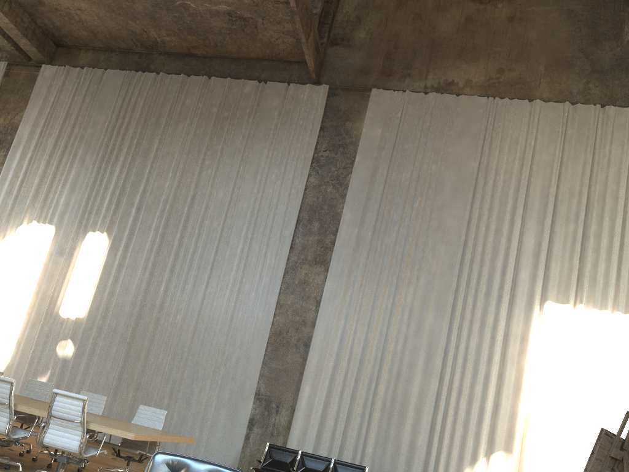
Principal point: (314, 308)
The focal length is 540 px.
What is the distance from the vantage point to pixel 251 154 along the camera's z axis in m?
12.1

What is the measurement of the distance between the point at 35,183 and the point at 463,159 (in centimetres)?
992

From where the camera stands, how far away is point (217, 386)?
10.8 m

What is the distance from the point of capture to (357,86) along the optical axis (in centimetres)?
1220

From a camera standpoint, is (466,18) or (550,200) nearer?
(550,200)

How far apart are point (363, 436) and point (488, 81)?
26.1 ft

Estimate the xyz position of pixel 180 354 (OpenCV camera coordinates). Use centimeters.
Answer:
(-278, 94, 1116)

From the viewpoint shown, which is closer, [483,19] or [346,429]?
[346,429]

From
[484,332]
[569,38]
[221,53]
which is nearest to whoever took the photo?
[484,332]

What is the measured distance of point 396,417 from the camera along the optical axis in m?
10.00

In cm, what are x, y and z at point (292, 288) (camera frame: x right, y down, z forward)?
(-47, -43, 1122)

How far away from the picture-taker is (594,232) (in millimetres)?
10228

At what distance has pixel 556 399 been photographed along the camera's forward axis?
9550mm

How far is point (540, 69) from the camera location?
37.6 feet

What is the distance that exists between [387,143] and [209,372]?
6.07 metres

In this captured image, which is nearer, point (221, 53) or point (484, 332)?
point (484, 332)

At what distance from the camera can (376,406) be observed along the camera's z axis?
10062 millimetres

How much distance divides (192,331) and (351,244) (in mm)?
3709

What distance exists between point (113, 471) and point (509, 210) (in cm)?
845

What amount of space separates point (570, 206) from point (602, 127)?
5.91ft

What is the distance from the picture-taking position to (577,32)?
11.5 m

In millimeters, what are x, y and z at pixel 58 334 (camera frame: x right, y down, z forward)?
(-5599, 547, 11815)

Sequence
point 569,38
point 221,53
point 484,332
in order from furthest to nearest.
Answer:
point 221,53
point 569,38
point 484,332
